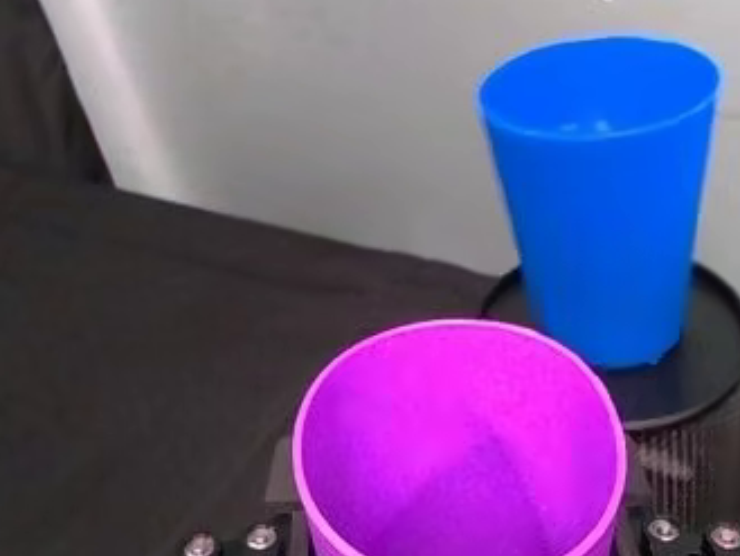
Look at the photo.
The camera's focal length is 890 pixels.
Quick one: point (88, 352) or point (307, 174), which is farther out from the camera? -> Point (307, 174)
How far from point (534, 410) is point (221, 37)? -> 803 millimeters
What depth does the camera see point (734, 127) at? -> 656 millimeters
